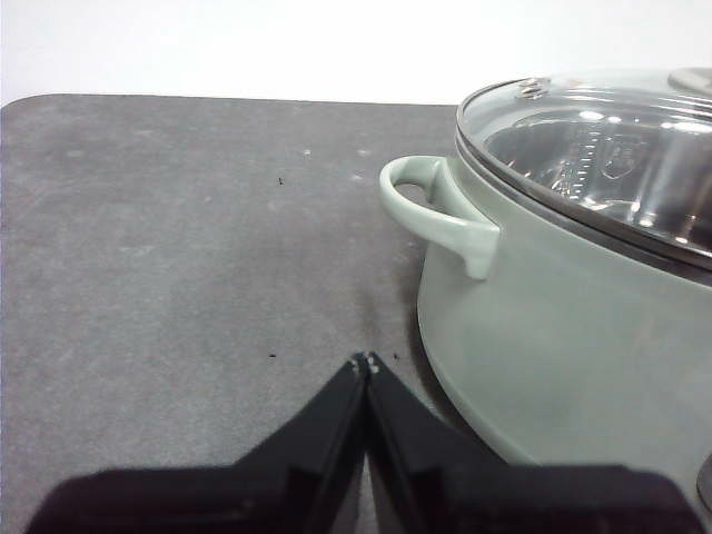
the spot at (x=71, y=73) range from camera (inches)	27.1
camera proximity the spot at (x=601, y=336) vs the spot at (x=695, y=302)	spot at (x=695, y=302)
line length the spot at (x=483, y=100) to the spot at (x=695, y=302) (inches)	6.6
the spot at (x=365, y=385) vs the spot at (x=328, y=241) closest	spot at (x=365, y=385)
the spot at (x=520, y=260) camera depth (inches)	7.4
